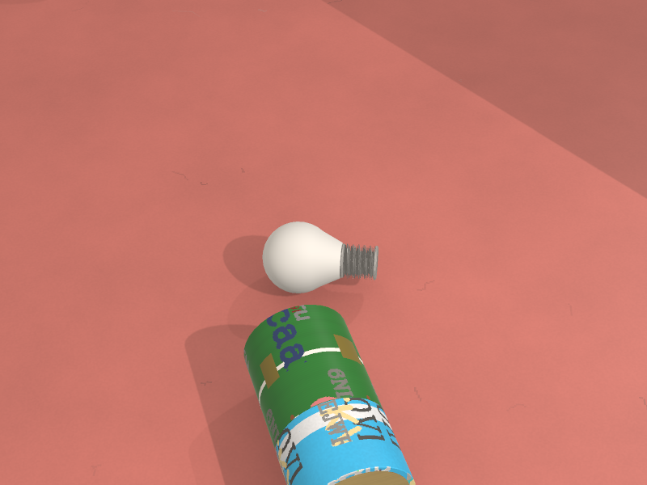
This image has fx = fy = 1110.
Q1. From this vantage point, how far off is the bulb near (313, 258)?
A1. 363 millimeters

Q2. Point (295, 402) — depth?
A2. 308 millimeters

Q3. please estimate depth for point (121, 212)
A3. 409 millimeters

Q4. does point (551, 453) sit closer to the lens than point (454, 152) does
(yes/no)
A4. Yes

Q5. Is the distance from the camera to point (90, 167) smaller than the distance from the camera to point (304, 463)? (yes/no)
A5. No

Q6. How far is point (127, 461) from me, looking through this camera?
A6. 331 millimeters

